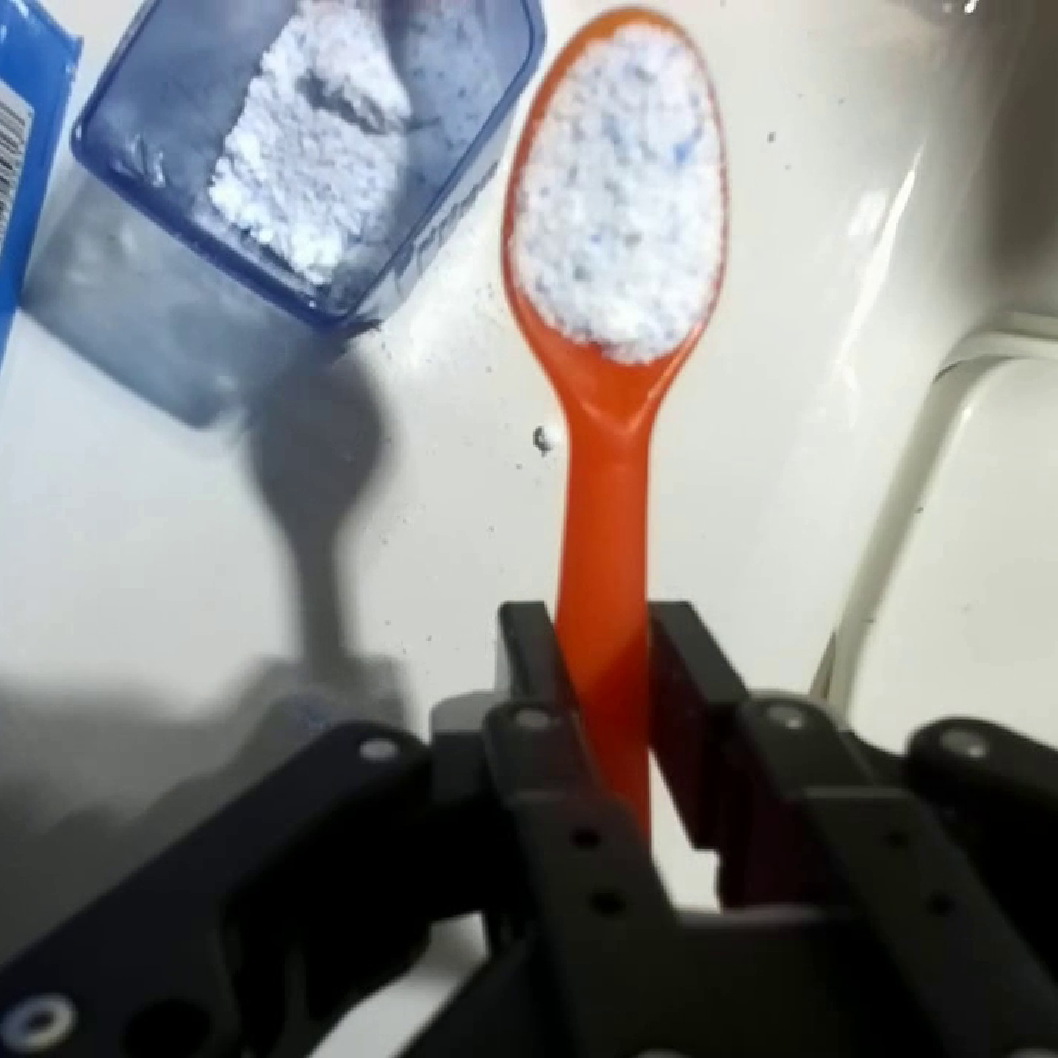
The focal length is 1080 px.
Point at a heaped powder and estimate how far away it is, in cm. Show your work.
Pixel: (614, 247)
Edges: (524, 166), (723, 216)
Apparent size = √((723 − 524)² + (216 − 166)²) = 205 px
Actual size ≈ 2.9 cm
Distance = focal length × actual size ÷ apparent size = 1080 × 2.9 ÷ 205 = 15.3 cm
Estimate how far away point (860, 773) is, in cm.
11.4
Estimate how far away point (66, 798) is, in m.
0.268
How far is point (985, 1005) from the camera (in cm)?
7.5
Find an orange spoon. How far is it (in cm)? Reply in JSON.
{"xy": [609, 391], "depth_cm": 15.7}
